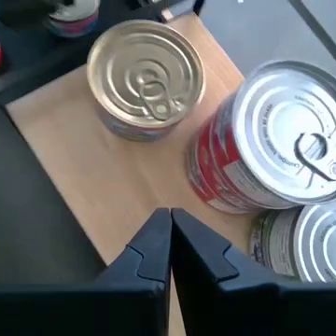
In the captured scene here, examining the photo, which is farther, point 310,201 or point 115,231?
point 115,231

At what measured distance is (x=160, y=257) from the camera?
2.68 inches

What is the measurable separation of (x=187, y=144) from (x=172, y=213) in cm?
17.5

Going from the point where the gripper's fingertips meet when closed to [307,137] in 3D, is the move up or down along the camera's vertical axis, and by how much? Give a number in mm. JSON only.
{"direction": "up", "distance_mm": 36}

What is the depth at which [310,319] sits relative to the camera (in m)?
0.036

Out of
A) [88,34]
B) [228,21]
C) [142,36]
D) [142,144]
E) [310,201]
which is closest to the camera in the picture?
[310,201]

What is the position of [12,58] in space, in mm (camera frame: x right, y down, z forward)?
(-213, -150, 394)

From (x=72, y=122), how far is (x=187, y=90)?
0.101 metres

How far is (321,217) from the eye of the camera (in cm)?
20.3

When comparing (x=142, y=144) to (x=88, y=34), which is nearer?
(x=142, y=144)

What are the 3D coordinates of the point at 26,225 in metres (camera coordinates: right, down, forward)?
(-0.172, 0.070, 0.353)

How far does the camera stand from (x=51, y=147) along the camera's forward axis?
0.241 metres

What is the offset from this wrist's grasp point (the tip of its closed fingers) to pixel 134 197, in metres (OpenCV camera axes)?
(-0.029, 0.006, 0.139)

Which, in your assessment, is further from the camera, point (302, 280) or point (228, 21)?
point (228, 21)

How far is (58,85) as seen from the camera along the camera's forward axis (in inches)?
9.97

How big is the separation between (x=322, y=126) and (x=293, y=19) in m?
1.711

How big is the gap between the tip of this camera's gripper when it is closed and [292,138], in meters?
0.107

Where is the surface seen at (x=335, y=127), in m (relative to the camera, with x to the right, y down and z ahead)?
(0.099, -0.024, 0.186)

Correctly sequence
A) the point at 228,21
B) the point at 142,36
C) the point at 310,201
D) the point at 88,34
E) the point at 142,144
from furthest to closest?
1. the point at 228,21
2. the point at 88,34
3. the point at 142,144
4. the point at 142,36
5. the point at 310,201

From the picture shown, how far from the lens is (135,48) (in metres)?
0.218

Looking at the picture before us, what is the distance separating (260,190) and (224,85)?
153 mm

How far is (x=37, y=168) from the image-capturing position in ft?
1.222

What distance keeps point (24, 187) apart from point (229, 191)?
275 mm

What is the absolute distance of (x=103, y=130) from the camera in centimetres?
25.6

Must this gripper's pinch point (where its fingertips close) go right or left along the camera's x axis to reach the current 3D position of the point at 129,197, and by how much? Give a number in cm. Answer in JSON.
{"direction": "left", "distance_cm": 3.3}

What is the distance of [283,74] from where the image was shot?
0.628 ft

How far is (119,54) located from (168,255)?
181 millimetres
